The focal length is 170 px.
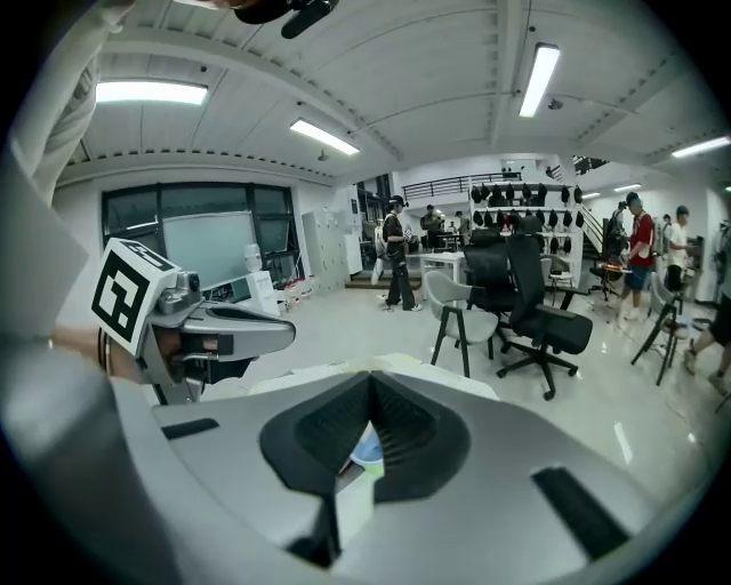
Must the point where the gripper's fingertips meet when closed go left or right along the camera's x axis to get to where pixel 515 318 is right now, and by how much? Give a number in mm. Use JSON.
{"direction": "right", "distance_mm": 1047}

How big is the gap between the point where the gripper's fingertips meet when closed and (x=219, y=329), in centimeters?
10.8

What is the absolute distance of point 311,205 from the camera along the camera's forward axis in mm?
3646

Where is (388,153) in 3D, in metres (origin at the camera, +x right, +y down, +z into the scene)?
(0.341, -2.545, 2.726)

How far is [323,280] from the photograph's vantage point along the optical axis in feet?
12.033

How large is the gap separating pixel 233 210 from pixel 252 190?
21.87 inches

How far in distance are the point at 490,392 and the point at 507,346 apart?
1.414 metres

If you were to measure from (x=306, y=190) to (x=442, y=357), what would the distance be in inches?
161.74

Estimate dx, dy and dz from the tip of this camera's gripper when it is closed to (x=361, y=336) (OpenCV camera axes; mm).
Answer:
(-101, 505, 1906)

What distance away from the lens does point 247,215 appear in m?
2.791

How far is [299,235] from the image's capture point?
143.21 inches

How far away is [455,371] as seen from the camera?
1243 mm

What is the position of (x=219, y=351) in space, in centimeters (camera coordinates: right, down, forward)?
(-11.5, 4.7, 10.2)

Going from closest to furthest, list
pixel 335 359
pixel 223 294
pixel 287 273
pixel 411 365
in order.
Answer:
pixel 411 365
pixel 335 359
pixel 223 294
pixel 287 273

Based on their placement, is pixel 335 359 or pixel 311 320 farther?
pixel 311 320

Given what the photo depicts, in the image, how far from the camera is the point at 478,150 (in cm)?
244.9

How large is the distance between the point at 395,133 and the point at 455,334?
320.6 cm

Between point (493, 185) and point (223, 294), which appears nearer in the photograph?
point (493, 185)

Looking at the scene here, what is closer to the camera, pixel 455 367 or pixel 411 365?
pixel 411 365

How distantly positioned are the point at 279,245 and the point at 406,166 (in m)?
3.328

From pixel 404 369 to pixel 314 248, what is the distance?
349.4 cm

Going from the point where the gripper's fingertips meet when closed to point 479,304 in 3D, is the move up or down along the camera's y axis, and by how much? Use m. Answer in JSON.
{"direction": "down", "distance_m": 0.075}

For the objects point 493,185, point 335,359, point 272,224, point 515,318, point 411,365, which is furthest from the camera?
point 272,224

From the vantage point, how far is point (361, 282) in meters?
4.044

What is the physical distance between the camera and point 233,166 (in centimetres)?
205.9

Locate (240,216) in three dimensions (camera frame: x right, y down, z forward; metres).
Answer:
(-2.486, -1.401, 2.692)

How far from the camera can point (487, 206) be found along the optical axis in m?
2.384
